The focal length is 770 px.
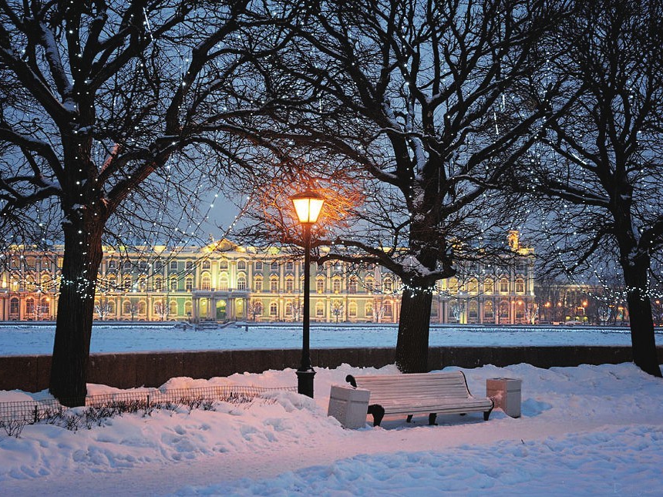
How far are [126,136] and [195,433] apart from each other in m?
3.61

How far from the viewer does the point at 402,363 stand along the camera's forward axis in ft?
47.9

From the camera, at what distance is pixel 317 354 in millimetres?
15419

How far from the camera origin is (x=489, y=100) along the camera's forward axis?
14454mm

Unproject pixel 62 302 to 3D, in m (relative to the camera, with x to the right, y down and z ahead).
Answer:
(-3.59, 0.72, 10.26)

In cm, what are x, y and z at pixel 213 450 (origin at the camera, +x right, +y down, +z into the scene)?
(-125, 214, 817)

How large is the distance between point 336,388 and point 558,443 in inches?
121

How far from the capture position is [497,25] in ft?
44.1

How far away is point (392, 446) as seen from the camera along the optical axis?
8681mm

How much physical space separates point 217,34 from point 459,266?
8.24 meters

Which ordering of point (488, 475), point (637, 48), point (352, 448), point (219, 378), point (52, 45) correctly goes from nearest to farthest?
point (488, 475) < point (352, 448) < point (52, 45) < point (219, 378) < point (637, 48)

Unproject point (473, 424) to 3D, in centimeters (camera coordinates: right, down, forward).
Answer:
(199, 245, 1084)

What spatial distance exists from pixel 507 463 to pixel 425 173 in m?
8.21

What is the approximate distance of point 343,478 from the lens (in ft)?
21.0

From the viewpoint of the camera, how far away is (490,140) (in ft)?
52.9

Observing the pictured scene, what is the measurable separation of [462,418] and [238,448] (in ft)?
13.8

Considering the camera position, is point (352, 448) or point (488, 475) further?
point (352, 448)

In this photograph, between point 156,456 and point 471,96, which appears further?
point 471,96

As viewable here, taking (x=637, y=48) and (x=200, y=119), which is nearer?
(x=200, y=119)

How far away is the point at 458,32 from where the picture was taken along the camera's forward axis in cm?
1405

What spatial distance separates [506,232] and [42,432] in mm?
10271

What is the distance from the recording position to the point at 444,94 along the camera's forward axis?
1471 cm

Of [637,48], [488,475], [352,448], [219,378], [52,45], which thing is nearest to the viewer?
[488,475]
